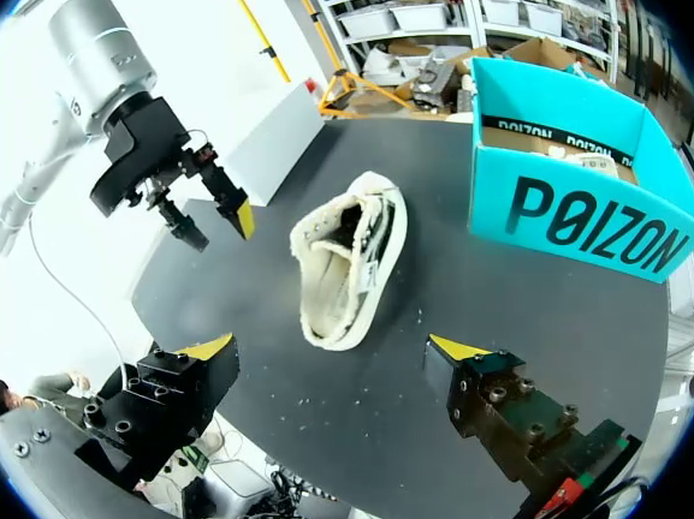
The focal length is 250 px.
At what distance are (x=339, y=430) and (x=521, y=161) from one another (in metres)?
0.35

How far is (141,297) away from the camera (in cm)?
53.4

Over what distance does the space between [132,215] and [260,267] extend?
131.4 cm

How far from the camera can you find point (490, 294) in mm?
280

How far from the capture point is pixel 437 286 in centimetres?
31.1

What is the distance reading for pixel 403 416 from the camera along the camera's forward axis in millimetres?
247

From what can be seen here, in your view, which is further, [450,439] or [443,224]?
[443,224]

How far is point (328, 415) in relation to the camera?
0.27m

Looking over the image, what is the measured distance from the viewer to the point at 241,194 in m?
0.22

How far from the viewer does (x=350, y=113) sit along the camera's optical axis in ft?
6.03

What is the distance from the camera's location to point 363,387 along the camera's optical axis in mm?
279

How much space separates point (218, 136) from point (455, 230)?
53.4 centimetres

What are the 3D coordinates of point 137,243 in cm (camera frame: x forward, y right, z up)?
(104.4, -114.0, 8.0)

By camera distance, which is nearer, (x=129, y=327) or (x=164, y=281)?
(x=164, y=281)

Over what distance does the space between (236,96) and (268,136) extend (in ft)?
4.97

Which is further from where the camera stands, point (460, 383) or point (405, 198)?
point (405, 198)

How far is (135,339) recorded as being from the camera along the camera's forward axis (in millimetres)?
1246

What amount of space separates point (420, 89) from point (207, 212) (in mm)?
1548

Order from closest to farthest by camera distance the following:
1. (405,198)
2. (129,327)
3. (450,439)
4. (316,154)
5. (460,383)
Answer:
(460,383)
(450,439)
(405,198)
(316,154)
(129,327)

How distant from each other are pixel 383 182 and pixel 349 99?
7.187 ft

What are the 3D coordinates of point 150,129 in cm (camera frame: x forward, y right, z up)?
(15.3, -17.3, 11.6)

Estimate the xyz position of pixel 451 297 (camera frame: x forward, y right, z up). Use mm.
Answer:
(297, 131, -48)

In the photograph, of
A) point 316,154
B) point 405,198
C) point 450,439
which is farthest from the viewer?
point 316,154
